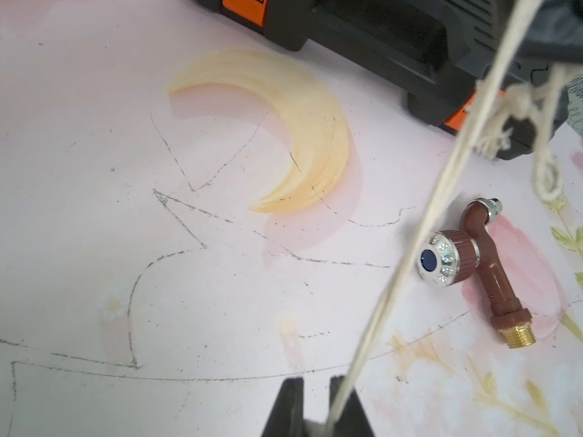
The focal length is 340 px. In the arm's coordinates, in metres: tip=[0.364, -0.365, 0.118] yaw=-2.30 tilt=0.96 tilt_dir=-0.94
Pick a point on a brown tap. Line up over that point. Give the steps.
Brown tap: pixel (461, 254)
Spot straight below the gripper: (259, 390)
Error right in the image ≈ 0.133 m
Error up in the image ≈ 0.080 m
Image right, in the arm's axes = (cos(yaw), sin(yaw)) = (cos(-2.30), sin(-2.30)) = (-0.666, -0.746)
Image up, in the arm's axes = (-sin(yaw), cos(yaw)) = (0.746, -0.666)
Move = error right · image right + error up · image up = 0.133 · (-0.666, -0.746) + 0.080 · (0.746, -0.666) = (-0.029, -0.152) m
New position = tip + move = (0.364, -0.365) + (-0.029, -0.152) = (0.335, -0.517) m
Length of the move = √((-0.029)² + (-0.152)²) = 0.155 m
Lined up to begin with (within 0.02 m)? 0.155 ≥ 0.02, so no
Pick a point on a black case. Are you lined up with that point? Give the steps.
Black case: pixel (391, 1)
Spot straight below the gripper: (259, 390)
Error right in the image ≈ 0.087 m
Error up in the image ≈ 0.280 m
Image right, in the arm's axes = (cos(yaw), sin(yaw)) = (cos(-2.30), sin(-2.30)) = (-0.666, -0.746)
Image up, in the arm's axes = (-sin(yaw), cos(yaw)) = (0.746, -0.666)
Move = error right · image right + error up · image up = 0.087 · (-0.666, -0.746) + 0.280 · (0.746, -0.666) = (0.151, -0.251) m
New position = tip + move = (0.364, -0.365) + (0.151, -0.251) = (0.515, -0.616) m
Length of the move = √(0.151² + (-0.251)²) = 0.293 m
Lined up (within 0.02 m)? 0.293 ≥ 0.02, so no
